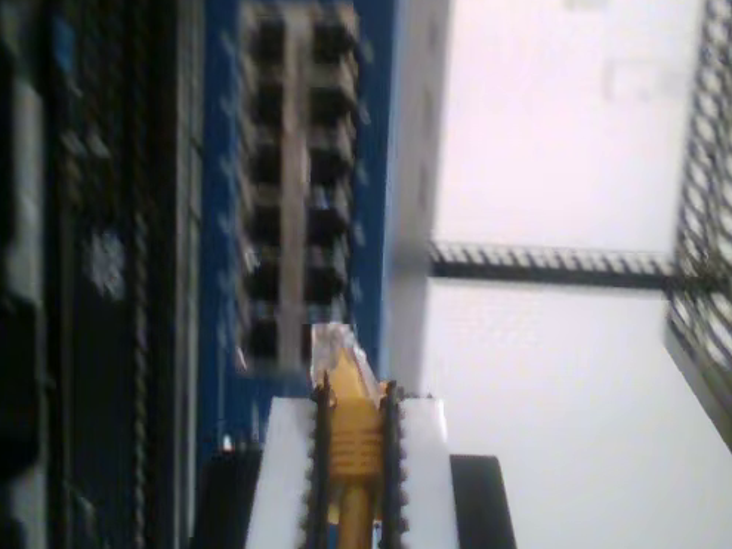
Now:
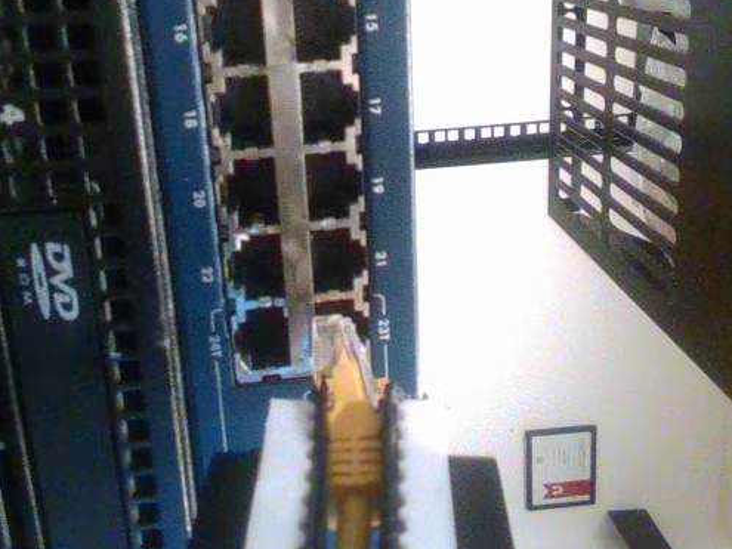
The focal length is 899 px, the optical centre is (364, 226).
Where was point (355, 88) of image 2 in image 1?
[348, 164]
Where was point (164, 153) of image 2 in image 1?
[204, 191]
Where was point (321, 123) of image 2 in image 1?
[320, 187]
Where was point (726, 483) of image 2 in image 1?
out of view
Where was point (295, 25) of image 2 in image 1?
[309, 114]
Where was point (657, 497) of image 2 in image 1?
out of view
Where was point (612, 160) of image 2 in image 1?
[715, 298]
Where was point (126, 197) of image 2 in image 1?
[166, 216]
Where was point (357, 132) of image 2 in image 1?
[345, 197]
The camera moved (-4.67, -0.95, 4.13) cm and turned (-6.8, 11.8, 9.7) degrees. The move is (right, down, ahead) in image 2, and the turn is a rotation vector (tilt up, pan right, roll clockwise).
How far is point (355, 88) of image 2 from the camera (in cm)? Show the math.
Match in image 1: (348, 164)
Lens distortion: small
Corrected for the turn = (348, 164) rotated by (6.8, -11.8, -9.7) degrees = (138, 72)
Disparity in x = 138 - 355 = -217 px
Pixels from centre = 138 - 364 = -226 px
Depth = (focal length × move right - pixels from centre × move ahead) / disparity = (899 × (-4.67) - (-226) × 4.13) / (-217) = (-4198.33 - (-933.38)) / (-217) = -3264.95 / (-217) = 15.0 cm
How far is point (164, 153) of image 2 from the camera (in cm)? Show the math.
Match in image 1: (204, 191)
Lens distortion: small
Corrected for the turn = (204, 191) rotated by (6.8, -11.8, -9.7) degrees = (-13, 124)
Disparity in x = -13 - 164 = -177 px
Pixels from centre = -13 - 364 = -377 px
Depth = (focal length × move right - pixels from centre × move ahead) / disparity = (899 × (-4.67) - (-377) × 4.13) / (-177) = (-4198.33 - (-1557.01)) / (-177) = -2641.32 / (-177) = 14.9 cm
